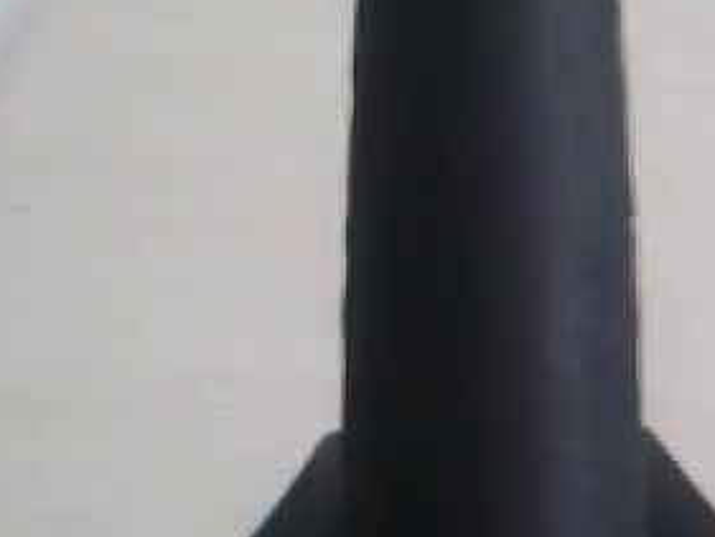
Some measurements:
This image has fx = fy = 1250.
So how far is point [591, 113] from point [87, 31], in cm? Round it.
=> Roughly 36 cm in a straight line.
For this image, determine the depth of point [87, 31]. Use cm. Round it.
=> About 42 cm.
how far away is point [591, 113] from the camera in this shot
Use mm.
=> Somewhere near 81 mm.
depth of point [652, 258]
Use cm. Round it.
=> Close to 39 cm.
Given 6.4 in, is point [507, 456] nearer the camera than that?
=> Yes
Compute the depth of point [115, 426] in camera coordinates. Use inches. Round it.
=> Its depth is about 14 in.
